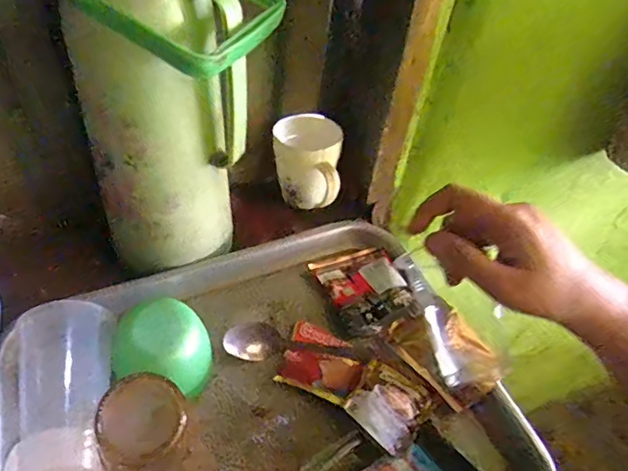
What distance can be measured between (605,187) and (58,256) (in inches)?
33.22

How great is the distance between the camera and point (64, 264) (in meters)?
0.525

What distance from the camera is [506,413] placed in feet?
1.492

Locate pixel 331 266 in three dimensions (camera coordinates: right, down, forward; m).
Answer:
(0.014, 0.033, 0.550)

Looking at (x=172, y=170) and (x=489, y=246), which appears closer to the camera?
(x=489, y=246)

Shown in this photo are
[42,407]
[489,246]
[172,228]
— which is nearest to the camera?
[489,246]

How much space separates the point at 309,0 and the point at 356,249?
0.279 m

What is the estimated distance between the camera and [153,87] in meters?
0.380

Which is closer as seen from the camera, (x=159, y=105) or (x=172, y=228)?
(x=159, y=105)

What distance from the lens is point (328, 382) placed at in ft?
1.586

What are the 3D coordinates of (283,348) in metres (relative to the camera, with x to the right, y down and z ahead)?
(-0.035, 0.112, 0.492)

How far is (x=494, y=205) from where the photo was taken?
332mm

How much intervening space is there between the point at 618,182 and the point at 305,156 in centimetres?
55.3

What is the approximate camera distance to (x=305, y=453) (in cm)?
44.9

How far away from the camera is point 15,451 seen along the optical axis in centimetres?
37.0

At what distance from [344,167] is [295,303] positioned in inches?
7.73

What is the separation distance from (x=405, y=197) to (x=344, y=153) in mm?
98

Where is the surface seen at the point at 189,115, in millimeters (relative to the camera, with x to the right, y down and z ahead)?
(-107, -101, 400)

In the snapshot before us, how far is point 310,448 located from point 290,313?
133 millimetres

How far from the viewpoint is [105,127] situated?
40.3 centimetres

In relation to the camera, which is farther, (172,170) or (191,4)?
(172,170)

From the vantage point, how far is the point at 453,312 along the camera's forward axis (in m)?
0.500

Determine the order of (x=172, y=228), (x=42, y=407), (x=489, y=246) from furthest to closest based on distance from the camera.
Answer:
(x=172, y=228) → (x=42, y=407) → (x=489, y=246)
